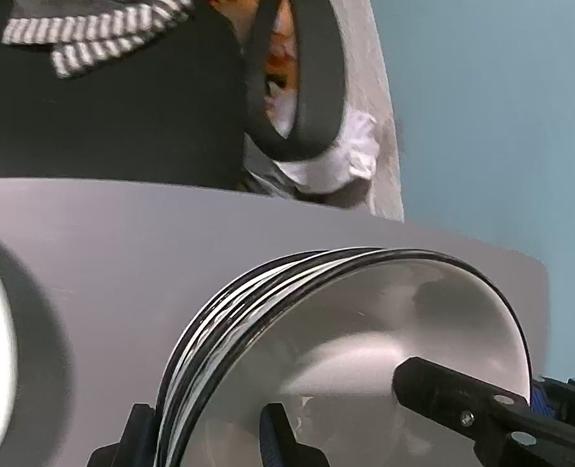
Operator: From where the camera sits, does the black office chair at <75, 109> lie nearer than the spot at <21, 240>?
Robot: no
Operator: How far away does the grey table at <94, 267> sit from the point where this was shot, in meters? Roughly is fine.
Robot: 0.20 m
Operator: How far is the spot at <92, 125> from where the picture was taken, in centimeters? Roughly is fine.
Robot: 42 cm
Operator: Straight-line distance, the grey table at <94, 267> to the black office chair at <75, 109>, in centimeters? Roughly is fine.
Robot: 31 cm
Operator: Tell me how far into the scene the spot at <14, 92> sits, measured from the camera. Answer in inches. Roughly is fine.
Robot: 15 in
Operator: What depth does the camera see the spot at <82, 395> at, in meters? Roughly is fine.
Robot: 0.18 m
